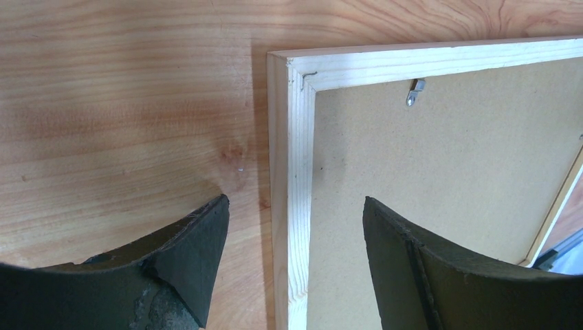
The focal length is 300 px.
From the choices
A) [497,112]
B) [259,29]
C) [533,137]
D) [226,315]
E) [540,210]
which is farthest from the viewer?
[540,210]

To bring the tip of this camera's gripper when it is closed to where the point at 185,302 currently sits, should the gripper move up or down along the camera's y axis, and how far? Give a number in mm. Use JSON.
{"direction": "down", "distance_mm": 25}

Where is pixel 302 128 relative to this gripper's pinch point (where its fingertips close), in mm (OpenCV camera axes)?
(4, -35, -17)

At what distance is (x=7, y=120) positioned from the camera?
0.10 metres

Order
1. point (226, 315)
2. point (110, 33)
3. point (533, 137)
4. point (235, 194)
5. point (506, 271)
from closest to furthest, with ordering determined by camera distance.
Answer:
1. point (506, 271)
2. point (110, 33)
3. point (235, 194)
4. point (226, 315)
5. point (533, 137)

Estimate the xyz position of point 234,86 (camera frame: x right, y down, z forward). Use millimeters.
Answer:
(-28, -35, 130)

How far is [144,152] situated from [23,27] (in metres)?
0.05

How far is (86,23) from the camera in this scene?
9.7 centimetres

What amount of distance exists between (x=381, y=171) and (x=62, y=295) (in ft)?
0.58

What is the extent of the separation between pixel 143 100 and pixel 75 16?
0.106ft

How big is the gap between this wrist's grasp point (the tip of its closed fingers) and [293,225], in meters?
0.01

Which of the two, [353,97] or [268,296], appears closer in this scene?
[353,97]

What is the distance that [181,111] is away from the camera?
0.12 m

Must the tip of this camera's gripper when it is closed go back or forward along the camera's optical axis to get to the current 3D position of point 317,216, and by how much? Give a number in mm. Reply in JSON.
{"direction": "forward", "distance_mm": 34}

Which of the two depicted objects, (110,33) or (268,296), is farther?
(268,296)

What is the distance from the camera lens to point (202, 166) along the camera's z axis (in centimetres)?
13.8

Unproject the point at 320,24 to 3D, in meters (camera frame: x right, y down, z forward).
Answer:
(0.011, -0.067, 0.138)

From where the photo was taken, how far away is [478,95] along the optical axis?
0.21m

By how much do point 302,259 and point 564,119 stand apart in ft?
1.07

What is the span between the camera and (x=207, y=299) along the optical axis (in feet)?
0.38

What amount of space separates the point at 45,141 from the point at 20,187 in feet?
0.06

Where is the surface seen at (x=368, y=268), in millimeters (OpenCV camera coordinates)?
(58, 82, 242)

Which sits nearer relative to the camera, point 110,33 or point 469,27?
point 110,33

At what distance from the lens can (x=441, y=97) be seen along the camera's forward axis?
19.1cm

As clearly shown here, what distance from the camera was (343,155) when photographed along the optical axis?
17.2 cm

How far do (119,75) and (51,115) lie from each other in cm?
2.7

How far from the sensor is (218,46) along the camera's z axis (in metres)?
0.12
